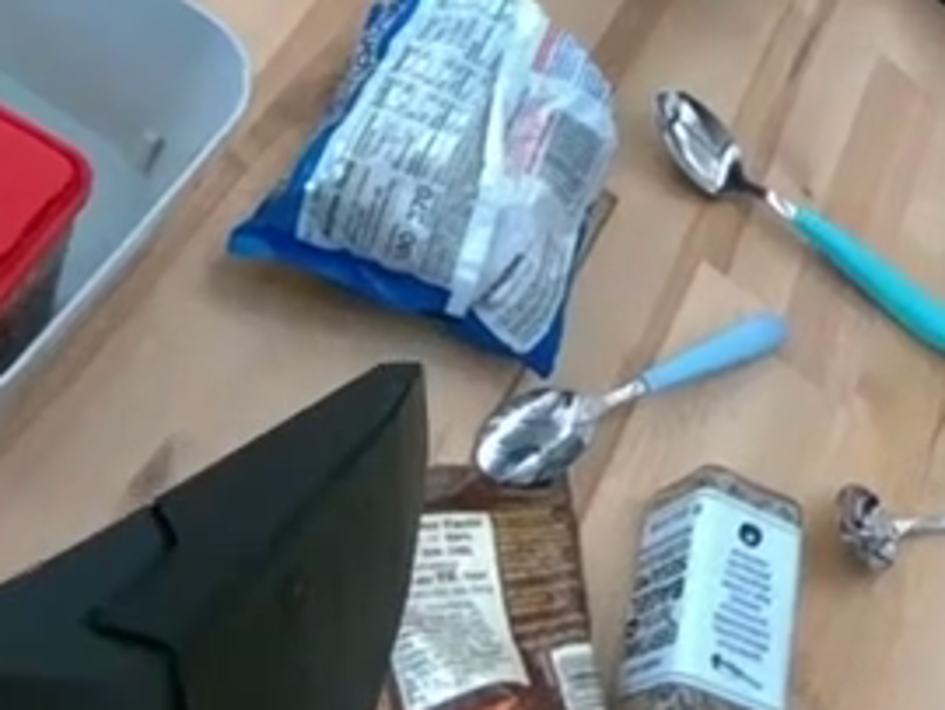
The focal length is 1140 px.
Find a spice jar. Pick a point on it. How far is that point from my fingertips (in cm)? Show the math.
Where the fingertips would meet: at (716, 404), depth ≈ 11.0 cm
Spice jar: at (698, 708), depth ≈ 33.9 cm
Ahead = object depth - fingertip depth = 33.9 - 11.0 = 22.9 cm
Right of the fingertips ≈ 1.6 cm
Down from the fingertips ≈ 13.2 cm
Straight-line distance = √(ahead² + right² + down²) = √(22.9² + 1.6² + 13.2²) = 26.5 cm
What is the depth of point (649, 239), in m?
0.474
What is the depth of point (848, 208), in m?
0.547
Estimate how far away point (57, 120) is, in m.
0.367
